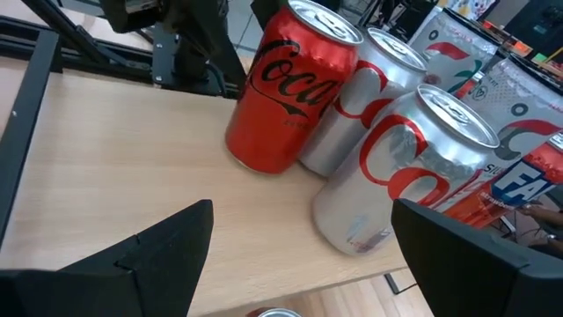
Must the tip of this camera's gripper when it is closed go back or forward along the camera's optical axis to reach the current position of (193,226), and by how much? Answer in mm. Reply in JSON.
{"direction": "back", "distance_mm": 24}

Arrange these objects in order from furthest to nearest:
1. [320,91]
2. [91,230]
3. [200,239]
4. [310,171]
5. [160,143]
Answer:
[310,171]
[160,143]
[320,91]
[91,230]
[200,239]

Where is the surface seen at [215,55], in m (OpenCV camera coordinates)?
(-0.050, -0.082, 0.223)

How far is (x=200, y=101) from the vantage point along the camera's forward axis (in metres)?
0.265

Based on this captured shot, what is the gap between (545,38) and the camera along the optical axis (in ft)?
6.719

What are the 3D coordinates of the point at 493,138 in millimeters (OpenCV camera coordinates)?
(123, -12, 160)

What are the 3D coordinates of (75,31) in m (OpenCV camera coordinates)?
(-0.284, -0.178, 0.388)

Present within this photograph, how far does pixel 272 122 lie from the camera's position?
202 millimetres

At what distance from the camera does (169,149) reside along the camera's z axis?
21.3 cm

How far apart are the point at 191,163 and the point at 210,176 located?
0.058 ft

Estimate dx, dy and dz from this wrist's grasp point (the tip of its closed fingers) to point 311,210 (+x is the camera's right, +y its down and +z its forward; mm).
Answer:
(16, 23, 125)

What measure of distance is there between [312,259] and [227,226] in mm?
65

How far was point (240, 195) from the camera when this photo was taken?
0.213 metres

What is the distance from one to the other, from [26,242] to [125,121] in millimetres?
103

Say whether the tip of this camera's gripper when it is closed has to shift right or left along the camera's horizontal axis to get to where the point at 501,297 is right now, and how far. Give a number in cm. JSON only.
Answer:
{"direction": "right", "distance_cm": 3.7}

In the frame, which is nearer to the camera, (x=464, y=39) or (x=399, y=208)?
(x=399, y=208)

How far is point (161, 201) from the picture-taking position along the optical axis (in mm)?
182

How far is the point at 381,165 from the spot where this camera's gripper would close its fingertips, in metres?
0.080

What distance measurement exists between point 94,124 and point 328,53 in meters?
0.167

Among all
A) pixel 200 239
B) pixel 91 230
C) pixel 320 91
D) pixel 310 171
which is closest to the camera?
pixel 200 239

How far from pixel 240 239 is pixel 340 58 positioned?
0.133m

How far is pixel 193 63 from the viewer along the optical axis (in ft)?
1.592

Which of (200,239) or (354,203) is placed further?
(354,203)

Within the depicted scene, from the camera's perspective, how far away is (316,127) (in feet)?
0.729

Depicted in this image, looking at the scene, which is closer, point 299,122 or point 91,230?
point 91,230

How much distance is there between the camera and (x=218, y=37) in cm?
21.5

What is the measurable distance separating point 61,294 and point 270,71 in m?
0.161
